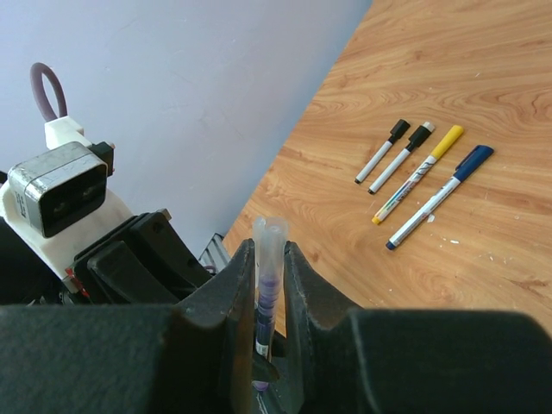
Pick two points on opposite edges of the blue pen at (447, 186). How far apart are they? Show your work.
Physical size ~ 14.0 cm
Endpoints: (387, 247), (487, 146)
Apparent size = sqrt((487 - 387)**2 + (247 - 146)**2) = 142 px
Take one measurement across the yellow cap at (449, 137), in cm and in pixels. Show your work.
Physical size ~ 4.2 cm
Endpoints: (433, 156), (460, 126)
Apparent size = sqrt((460 - 433)**2 + (156 - 126)**2) = 40 px
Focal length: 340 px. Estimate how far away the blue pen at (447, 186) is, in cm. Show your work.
Distance = focal length * physical size / apparent size = 340 * 14.0 / 142 = 33.5 cm
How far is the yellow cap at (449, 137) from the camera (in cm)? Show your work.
Distance = focal length * physical size / apparent size = 340 * 4.2 / 40 = 35.7 cm
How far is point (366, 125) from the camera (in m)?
0.54
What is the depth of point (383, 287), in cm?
35.3
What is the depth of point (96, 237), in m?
0.21
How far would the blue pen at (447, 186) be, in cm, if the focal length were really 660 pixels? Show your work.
Distance = focal length * physical size / apparent size = 660 * 14.0 / 142 = 65.1 cm
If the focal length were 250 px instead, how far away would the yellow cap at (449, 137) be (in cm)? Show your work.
Distance = focal length * physical size / apparent size = 250 * 4.2 / 40 = 26.2 cm
